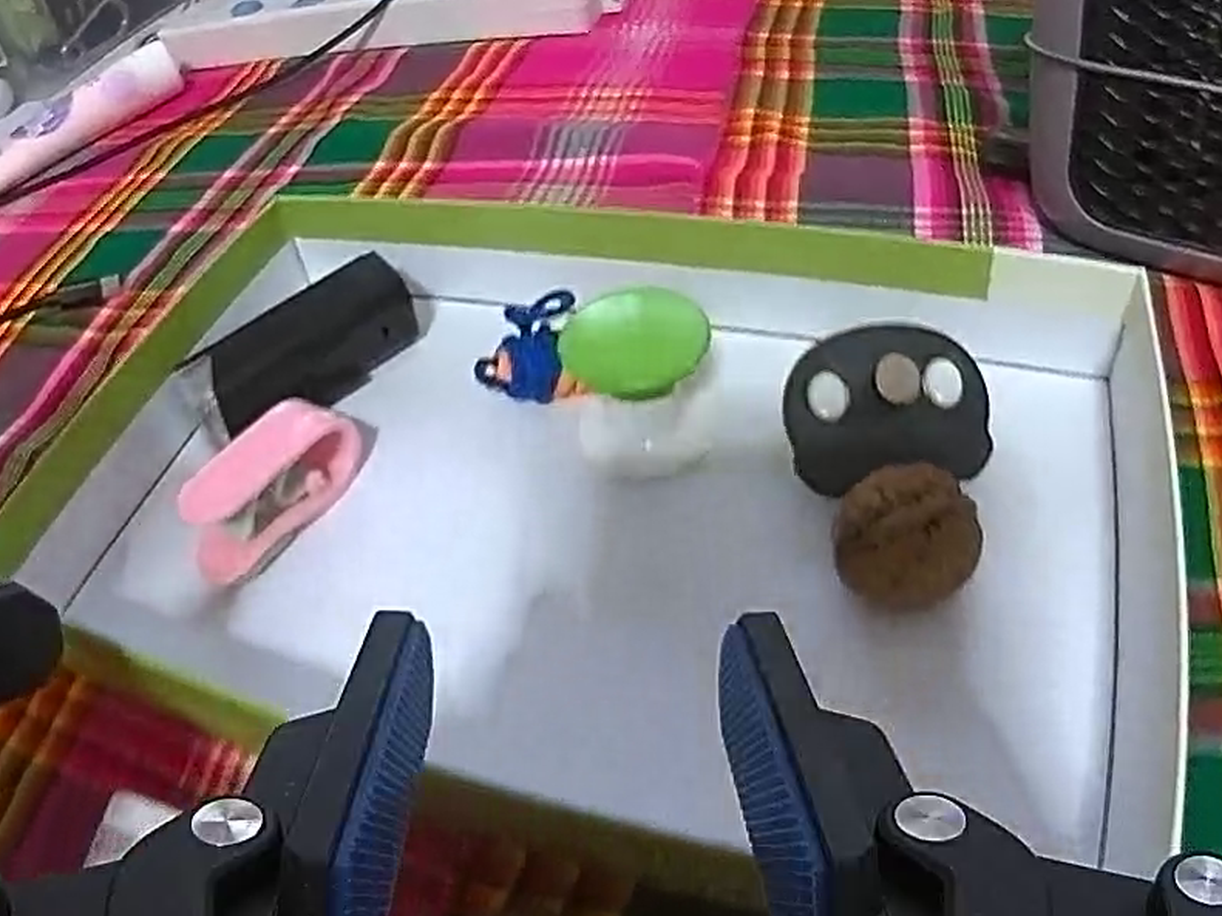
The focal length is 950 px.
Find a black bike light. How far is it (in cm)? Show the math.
Position in the image: (317, 335)
Opposite edges: (214, 407), (411, 291)
Apparent size = √((411 - 214)² + (407 - 291)²) = 229 px
Physical size ≈ 5.9 cm
Distance from the camera = focal length · physical size / apparent size = 950 · 5.9 / 229 = 24.5 cm
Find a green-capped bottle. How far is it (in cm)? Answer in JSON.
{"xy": [635, 377], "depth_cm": 19.7}
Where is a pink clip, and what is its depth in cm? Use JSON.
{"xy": [272, 499], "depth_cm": 21.1}
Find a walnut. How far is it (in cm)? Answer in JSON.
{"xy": [907, 536], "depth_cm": 16.7}
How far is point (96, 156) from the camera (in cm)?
41.1
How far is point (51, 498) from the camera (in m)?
0.203
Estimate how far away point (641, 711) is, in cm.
17.3
